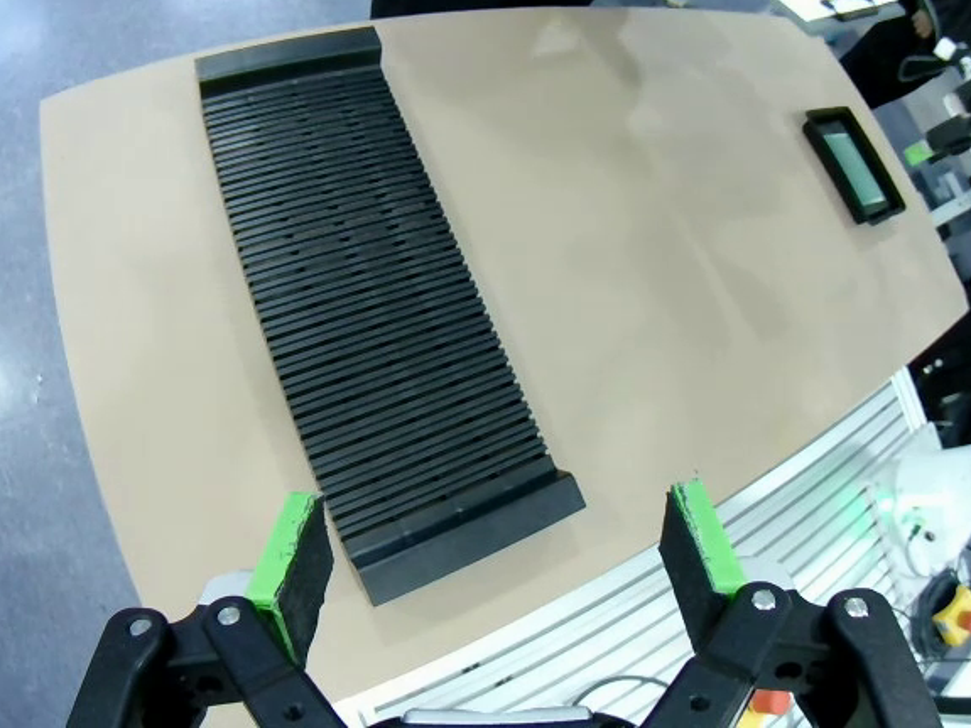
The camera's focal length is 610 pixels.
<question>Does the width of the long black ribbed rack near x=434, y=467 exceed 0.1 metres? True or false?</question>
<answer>true</answer>
